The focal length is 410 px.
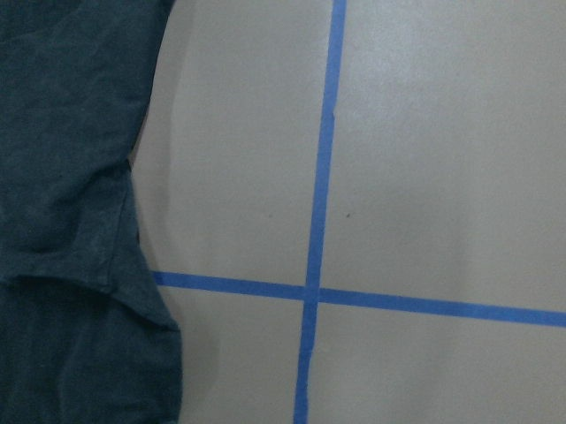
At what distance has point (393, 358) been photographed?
0.274 metres

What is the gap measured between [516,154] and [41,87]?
0.355 metres

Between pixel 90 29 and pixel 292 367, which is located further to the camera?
pixel 90 29

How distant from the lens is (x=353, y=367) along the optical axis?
0.275 metres

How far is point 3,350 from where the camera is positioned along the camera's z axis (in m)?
0.288

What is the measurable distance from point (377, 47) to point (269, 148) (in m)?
0.109

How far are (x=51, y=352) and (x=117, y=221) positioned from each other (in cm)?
10.4

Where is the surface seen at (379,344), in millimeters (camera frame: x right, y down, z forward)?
(65, 90, 276)

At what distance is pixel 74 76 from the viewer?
0.310m

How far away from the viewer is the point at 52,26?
12.57 inches

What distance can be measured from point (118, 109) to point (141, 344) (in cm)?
16.7

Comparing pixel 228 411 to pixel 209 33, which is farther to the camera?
pixel 209 33

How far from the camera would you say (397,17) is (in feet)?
0.989

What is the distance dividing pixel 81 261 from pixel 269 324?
0.432ft

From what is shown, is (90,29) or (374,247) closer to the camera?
(374,247)

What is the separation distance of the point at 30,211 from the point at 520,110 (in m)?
0.348

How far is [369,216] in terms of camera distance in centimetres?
28.6

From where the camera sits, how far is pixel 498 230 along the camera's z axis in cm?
28.0

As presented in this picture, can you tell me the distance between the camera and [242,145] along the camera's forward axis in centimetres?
29.8

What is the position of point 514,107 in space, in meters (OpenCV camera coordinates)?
(0.163, -0.073, 0.289)

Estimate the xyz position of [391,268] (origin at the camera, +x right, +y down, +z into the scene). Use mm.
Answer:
(74, 40, 281)
